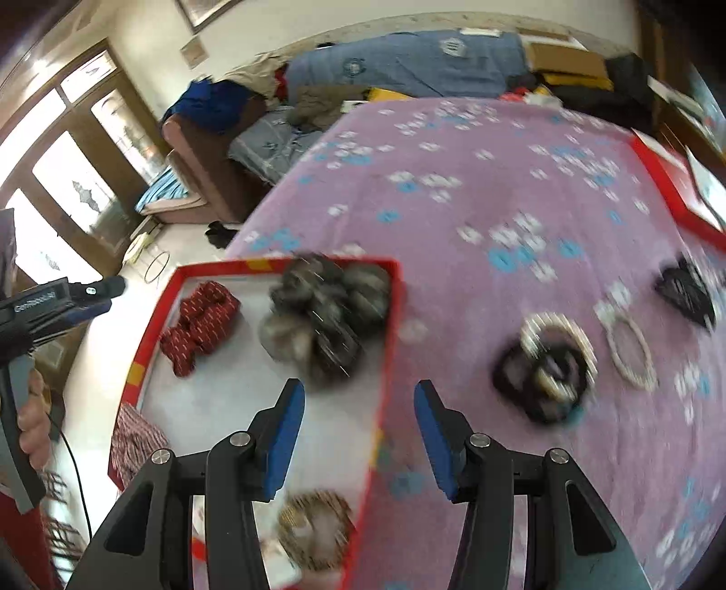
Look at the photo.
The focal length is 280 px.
Along the camera's viewing axis, the surface at 329,452 is 17cm out.
Of the pair the surface at 255,228 and the surface at 557,243, the one farther out is the surface at 255,228.
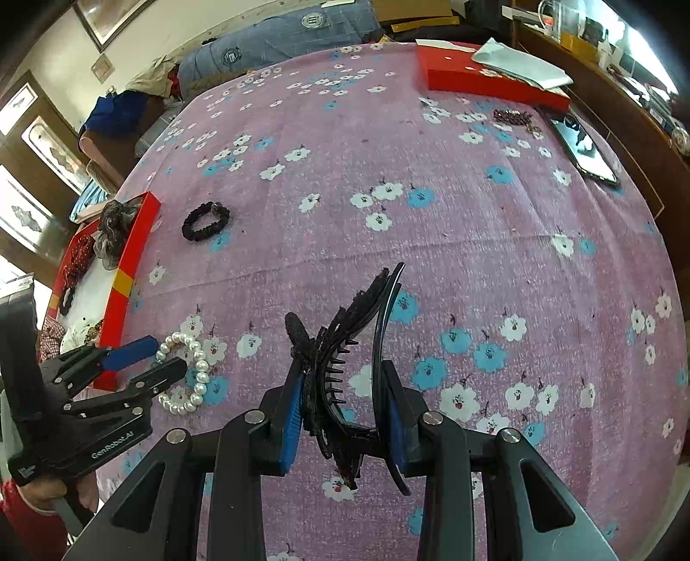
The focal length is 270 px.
Along the camera's viewing axis, the surface at 200,182 is 29cm out.
Of the pair the surface at 412,195 and the surface at 446,393, the one farther out is the surface at 412,195.
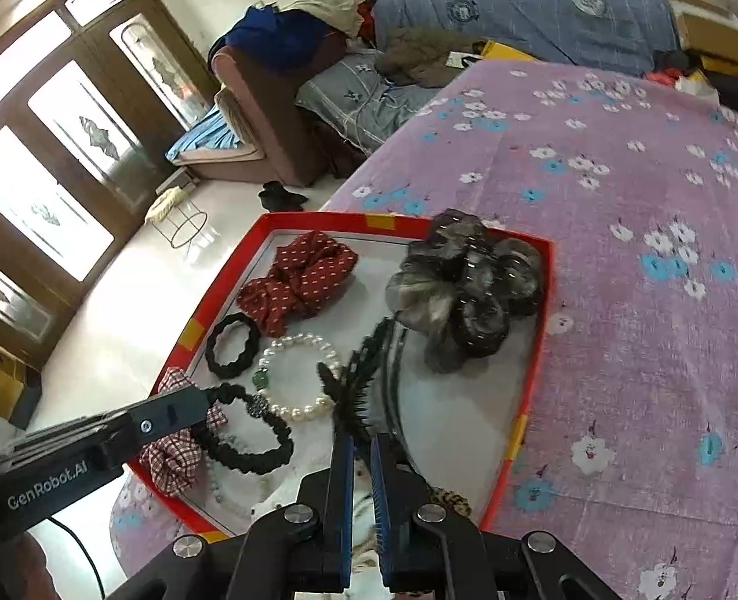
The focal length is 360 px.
Along the camera's viewing axis, the surface at 249,257 is 33cm out.
Of the pair the surface at 182,410 and the surface at 145,533, the one farther out is the surface at 145,533.
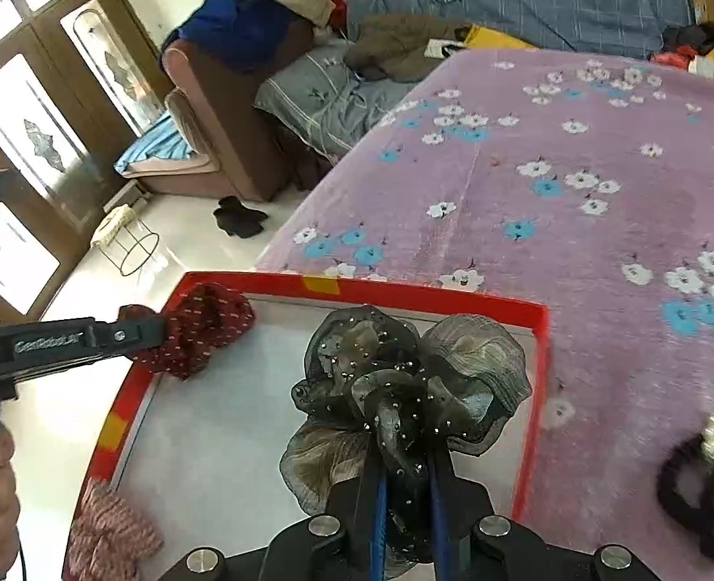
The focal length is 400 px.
Along the camera's viewing axis, the surface at 173,320 is 23cm out.
Of the pair the surface at 345,398 and the surface at 82,506, the one farther out is the surface at 82,506.
